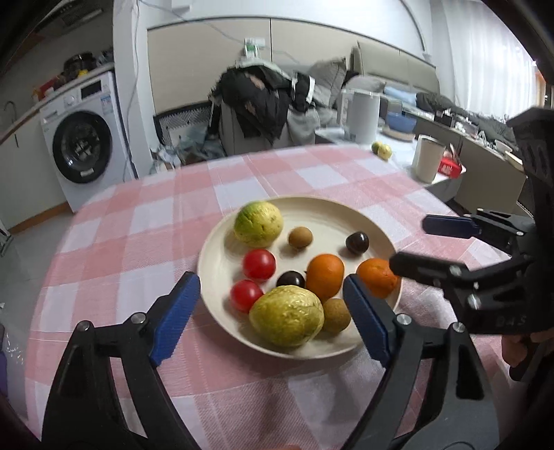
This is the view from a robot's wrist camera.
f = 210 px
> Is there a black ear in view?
no
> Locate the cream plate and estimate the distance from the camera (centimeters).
(x=325, y=211), 26.0 cm
